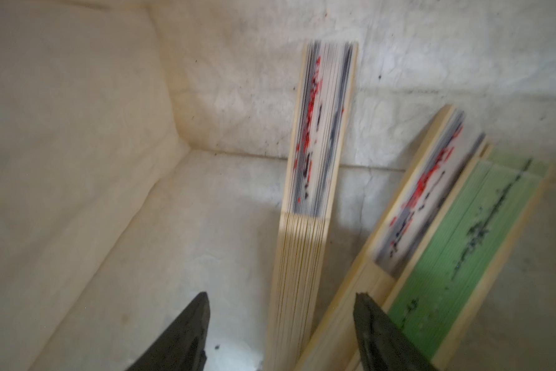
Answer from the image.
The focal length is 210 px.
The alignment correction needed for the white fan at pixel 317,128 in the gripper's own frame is 0.7 inches right and 2.3 inches up.
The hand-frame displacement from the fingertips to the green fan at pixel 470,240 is 3.7 inches right, 0.6 inches up and 1.0 inches forward.
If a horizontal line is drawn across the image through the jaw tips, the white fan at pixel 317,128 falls above it.
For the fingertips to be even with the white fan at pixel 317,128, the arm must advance 2.7 inches.
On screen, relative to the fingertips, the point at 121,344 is lower.
